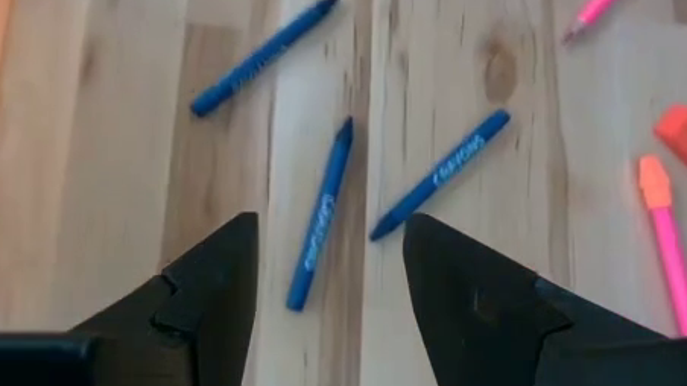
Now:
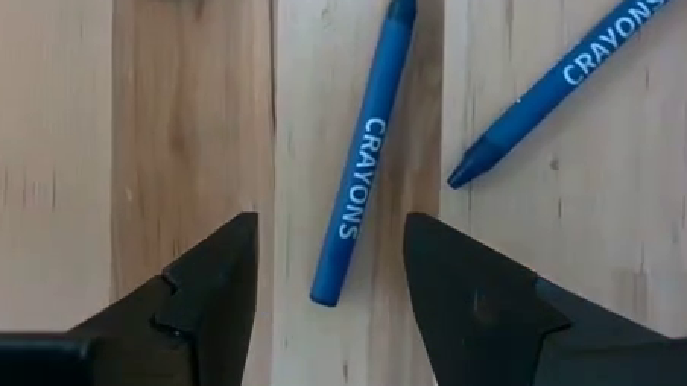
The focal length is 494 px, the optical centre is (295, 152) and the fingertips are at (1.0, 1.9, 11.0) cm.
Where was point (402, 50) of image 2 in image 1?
[344, 159]
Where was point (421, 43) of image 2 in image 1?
[354, 158]
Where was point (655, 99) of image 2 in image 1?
[485, 197]
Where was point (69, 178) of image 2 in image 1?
[134, 226]
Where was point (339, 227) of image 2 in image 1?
[305, 258]
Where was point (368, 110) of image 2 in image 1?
[324, 190]
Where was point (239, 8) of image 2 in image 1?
[250, 130]
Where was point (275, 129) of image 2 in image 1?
[268, 204]
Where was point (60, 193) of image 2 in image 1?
[127, 236]
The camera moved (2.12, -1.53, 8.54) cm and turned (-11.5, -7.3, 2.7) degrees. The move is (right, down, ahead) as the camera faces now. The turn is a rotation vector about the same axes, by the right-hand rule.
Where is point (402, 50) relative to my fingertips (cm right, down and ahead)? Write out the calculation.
In image 1: (344, 159)
Lens distortion: small
Without the rotation = (344, 159) rotated by (11.5, 7.3, -2.7) degrees = (408, 54)
Parallax in x = 408 - 402 = 6 px, too small to triangulate
Depth by eye ~ 12.3 cm
Right of the camera = (x - centre x) * depth / focal length = (402 - 295) * 12.3 / 494 = 2.7 cm
Down from the camera = (y - centre y) * depth / focal length = (50 - 152) * 12.3 / 494 = -2.5 cm
Offset = (right, down, depth) - fingertips = (2.7, -2.5, 12.3) - (1.0, 1.9, 11.0) = (1.7, -4.4, 1.3) cm
Between the fingers? no
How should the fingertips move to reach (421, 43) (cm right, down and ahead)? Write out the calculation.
In image 1: (354, 158)
Lens distortion: small
Without the rotation = (354, 158) rotated by (11.5, 7.3, -2.7) degrees = (419, 52)
Parallax in y = 52 - 43 = 9 px, too small to triangulate
Depth by eye ~ 12.9 cm
Right of the camera = (x - centre x) * depth / focal length = (421 - 295) * 12.9 / 494 = 3.3 cm
Down from the camera = (y - centre y) * depth / focal length = (43 - 152) * 12.9 / 494 = -2.8 cm
Offset = (right, down, depth) - fingertips = (3.3, -2.8, 12.9) - (1.0, 1.9, 11.0) = (2.3, -4.7, 1.9) cm
Between the fingers? no
